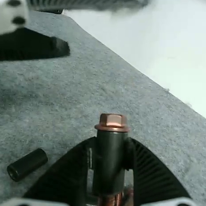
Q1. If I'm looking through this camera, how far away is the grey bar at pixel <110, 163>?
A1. 11.5 cm.

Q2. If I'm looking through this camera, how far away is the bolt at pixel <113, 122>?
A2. 11.9 cm.

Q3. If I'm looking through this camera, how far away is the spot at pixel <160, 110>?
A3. 39.2 cm.

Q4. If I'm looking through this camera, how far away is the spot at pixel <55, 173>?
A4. 9.2 cm.

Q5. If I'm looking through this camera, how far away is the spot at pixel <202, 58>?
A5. 41.1 cm.

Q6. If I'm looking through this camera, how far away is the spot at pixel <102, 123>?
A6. 12.2 cm.

